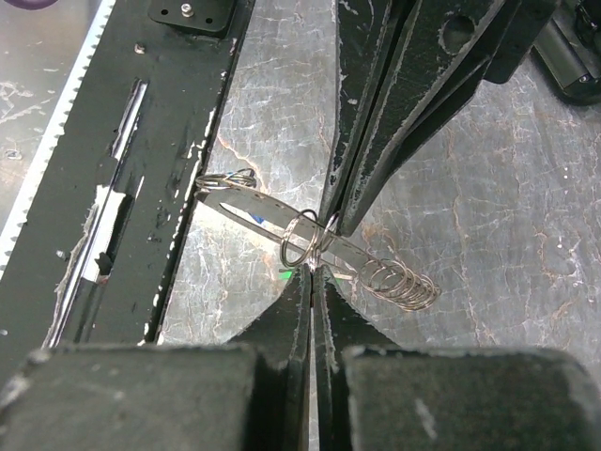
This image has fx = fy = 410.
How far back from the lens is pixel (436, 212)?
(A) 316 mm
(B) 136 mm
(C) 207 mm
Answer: (A)
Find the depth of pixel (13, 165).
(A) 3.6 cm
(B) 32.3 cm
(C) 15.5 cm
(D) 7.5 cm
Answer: (B)
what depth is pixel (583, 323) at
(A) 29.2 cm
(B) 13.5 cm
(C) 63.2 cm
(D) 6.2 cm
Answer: (A)
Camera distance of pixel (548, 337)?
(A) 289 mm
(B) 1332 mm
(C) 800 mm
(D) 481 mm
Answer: (A)
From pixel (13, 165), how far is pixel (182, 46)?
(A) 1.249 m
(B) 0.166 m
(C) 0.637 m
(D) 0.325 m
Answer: (B)
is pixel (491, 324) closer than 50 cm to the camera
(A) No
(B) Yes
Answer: (B)
